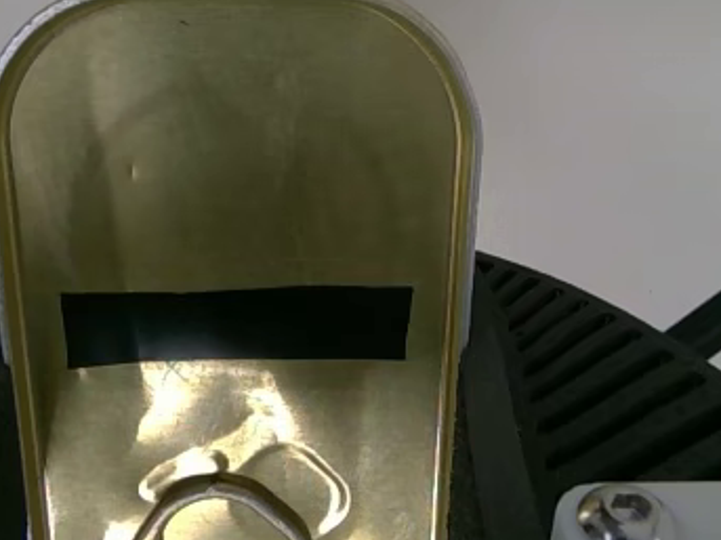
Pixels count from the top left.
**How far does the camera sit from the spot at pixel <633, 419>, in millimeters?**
86 millimeters.

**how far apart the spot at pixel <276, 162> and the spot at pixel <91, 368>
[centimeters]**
3.2 centimeters.

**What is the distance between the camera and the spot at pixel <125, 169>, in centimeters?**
8.9 centimeters.

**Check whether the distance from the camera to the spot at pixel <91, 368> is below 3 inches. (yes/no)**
No.

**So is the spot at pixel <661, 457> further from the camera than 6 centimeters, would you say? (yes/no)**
Yes.

